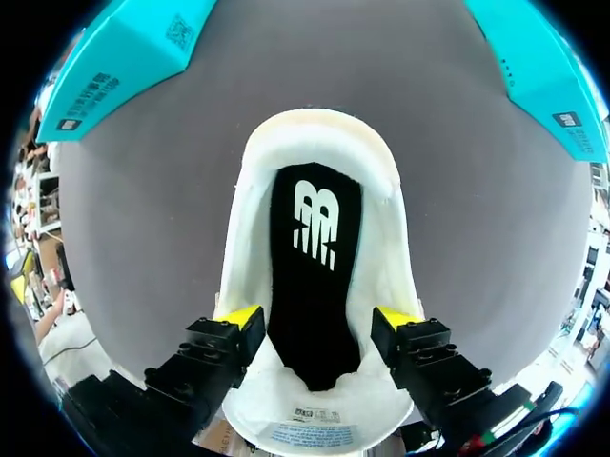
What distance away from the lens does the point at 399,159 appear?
15.7 centimetres

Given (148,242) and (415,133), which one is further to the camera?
(148,242)

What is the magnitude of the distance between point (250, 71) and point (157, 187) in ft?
0.51

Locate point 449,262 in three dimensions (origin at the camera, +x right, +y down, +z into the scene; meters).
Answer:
(0.137, 0.029, 0.177)

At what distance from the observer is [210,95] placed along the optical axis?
0.14 metres

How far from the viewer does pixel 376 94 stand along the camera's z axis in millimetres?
143

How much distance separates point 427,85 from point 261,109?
16.5 centimetres

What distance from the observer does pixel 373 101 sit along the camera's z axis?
14.5 cm

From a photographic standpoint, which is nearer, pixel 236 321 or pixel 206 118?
pixel 236 321

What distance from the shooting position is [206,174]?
0.16 meters

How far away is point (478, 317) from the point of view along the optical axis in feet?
0.64

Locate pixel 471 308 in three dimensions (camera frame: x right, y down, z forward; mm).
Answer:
(197, 97, 192)

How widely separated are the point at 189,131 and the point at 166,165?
1.74 inches

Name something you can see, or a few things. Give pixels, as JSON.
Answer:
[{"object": "white tongue", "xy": [310, 419]}, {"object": "black insole", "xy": [315, 258]}]

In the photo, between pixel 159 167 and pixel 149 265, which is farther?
pixel 149 265

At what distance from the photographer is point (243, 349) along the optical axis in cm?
7.3

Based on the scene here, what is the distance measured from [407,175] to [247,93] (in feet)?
0.54

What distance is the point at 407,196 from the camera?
6.47 inches
